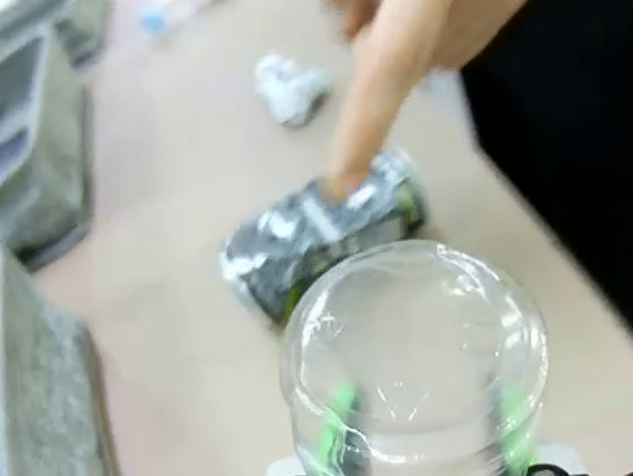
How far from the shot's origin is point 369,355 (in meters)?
0.107

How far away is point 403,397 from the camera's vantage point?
10.0 cm

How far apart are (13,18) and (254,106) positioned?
65.3 centimetres

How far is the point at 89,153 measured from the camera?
1.770ft

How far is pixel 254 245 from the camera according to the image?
12.14 inches

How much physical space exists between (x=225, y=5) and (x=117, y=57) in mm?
147

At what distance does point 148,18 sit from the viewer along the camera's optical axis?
2.141 ft

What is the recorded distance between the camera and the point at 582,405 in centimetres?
24.3

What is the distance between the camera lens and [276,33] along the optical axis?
580 millimetres

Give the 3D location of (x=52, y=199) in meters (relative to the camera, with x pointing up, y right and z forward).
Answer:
(0.030, -0.202, 0.424)

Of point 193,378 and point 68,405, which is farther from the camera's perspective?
point 193,378

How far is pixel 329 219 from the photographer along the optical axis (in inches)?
12.13

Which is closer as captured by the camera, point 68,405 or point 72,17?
point 68,405

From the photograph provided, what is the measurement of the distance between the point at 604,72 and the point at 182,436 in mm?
440

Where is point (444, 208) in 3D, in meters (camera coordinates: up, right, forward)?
(0.018, 0.076, 0.347)

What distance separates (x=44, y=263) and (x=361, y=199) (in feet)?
0.916

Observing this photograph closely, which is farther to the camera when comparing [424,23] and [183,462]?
[183,462]

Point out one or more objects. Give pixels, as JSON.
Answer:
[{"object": "clear plastic bottle", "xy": [412, 352]}]
